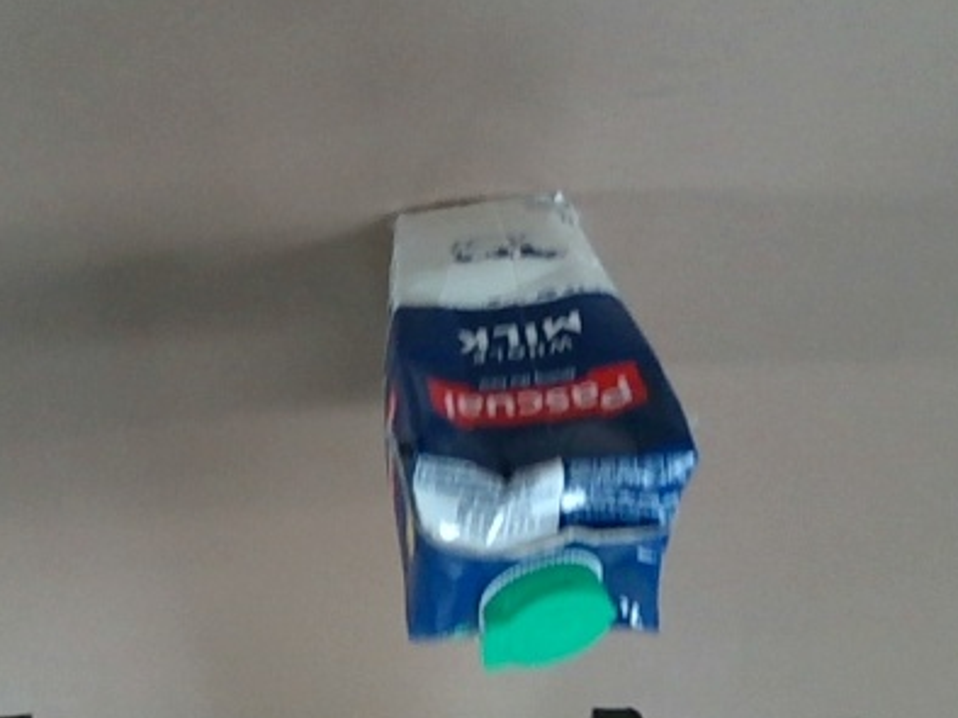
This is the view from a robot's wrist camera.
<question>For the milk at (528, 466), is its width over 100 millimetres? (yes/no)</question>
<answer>no</answer>
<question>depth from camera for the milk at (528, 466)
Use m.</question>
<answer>0.222 metres</answer>
